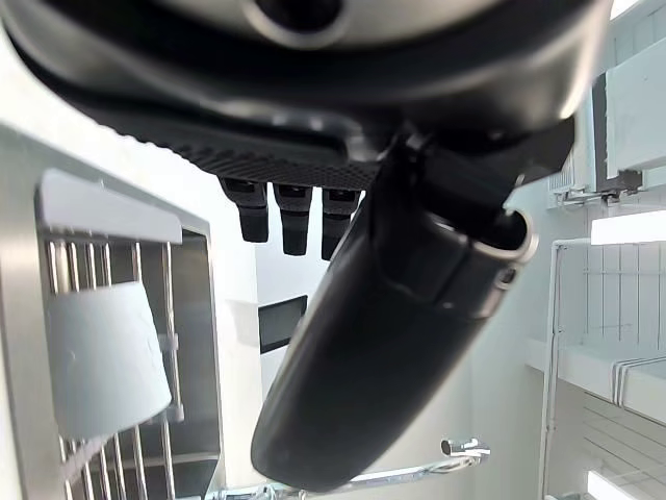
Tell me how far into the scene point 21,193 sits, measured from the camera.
190 mm
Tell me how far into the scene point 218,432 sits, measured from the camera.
565 mm
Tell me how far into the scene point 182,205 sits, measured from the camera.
474 mm
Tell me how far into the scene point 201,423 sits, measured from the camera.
561 mm
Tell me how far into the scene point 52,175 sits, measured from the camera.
218 mm
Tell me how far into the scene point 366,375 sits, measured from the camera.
70 mm
